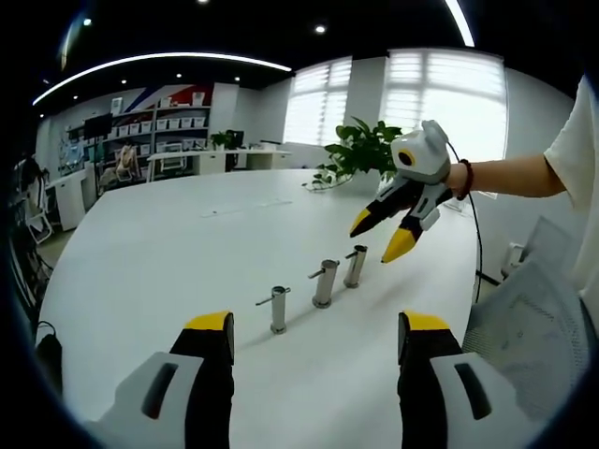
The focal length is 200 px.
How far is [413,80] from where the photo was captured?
1857mm

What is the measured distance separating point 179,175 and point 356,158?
381.6 cm

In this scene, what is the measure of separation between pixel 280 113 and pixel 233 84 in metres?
1.801

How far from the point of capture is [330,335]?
205 millimetres

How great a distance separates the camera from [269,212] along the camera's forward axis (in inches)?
20.76

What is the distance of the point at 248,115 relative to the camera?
467.3 cm

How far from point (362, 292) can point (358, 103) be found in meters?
3.106

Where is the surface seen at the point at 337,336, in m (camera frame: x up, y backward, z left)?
(-0.125, -0.205, -0.028)

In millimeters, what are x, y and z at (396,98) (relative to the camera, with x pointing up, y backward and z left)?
(1794, -2132, -1151)

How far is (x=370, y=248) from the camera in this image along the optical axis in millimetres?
416

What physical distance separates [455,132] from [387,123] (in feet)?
3.178

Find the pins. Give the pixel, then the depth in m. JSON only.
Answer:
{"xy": [325, 283], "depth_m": 0.233}

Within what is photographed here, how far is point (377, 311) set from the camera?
9.66 inches

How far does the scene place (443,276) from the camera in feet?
1.107

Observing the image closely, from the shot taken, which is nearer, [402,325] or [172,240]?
[402,325]

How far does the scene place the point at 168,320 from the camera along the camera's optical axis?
17.2cm

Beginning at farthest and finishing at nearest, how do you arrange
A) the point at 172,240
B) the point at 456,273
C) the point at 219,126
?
the point at 219,126 > the point at 456,273 > the point at 172,240

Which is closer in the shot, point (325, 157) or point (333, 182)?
point (333, 182)
